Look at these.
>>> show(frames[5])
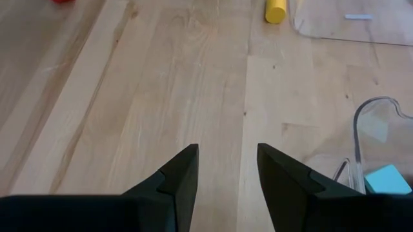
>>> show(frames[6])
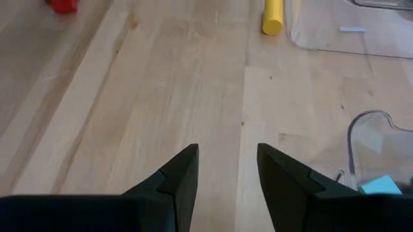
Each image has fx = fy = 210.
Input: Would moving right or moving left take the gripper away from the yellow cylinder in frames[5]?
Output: left
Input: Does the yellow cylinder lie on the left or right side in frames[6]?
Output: right
